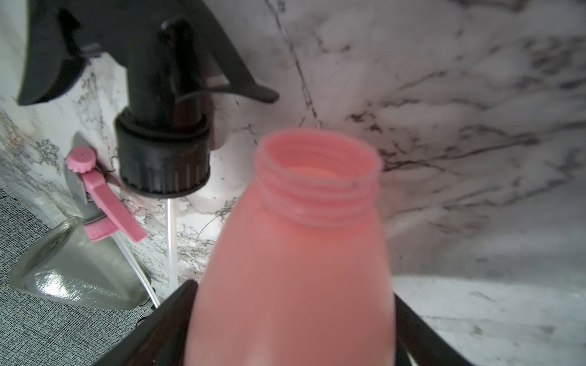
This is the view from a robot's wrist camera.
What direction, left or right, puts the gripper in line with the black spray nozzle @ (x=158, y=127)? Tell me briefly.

The answer is left.

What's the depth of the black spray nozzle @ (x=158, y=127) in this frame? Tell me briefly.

6.5cm or so.

